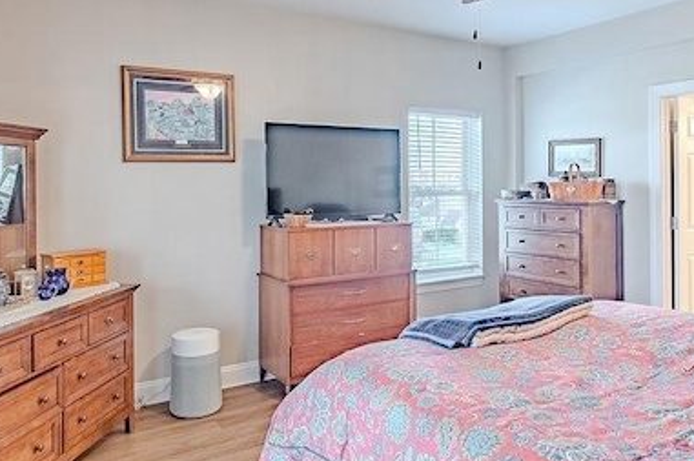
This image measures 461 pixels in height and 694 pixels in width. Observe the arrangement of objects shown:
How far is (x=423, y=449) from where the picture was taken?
1.82m

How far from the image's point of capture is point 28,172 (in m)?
3.19

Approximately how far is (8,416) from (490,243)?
4188mm

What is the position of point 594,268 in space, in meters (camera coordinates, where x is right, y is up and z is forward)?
(1.85, -0.28, 4.45)

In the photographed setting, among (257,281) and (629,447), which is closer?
(629,447)

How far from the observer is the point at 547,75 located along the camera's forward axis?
17.3ft

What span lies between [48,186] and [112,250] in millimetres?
542

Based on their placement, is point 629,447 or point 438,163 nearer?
point 629,447

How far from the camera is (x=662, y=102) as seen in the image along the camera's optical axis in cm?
441

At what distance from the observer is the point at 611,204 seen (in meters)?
4.57

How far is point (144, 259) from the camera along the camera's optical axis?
3.80m

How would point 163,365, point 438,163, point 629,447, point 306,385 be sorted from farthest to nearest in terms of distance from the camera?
point 438,163 > point 163,365 > point 306,385 > point 629,447

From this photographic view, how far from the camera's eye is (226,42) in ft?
13.1

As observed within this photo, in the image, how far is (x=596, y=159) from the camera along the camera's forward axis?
16.0 feet

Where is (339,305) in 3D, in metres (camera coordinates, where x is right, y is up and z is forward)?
(-0.05, -0.50, 4.03)

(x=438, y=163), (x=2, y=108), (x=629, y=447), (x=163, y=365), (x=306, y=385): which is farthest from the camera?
(x=438, y=163)

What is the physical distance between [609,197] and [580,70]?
116 centimetres

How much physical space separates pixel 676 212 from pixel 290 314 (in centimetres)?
303

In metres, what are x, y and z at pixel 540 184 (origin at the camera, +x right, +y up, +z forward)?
(1.58, 0.38, 4.82)

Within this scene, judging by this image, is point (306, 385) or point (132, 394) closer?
point (306, 385)

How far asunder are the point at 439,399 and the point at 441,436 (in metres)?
0.17

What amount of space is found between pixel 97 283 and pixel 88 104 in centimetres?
111

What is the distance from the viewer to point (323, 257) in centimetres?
395
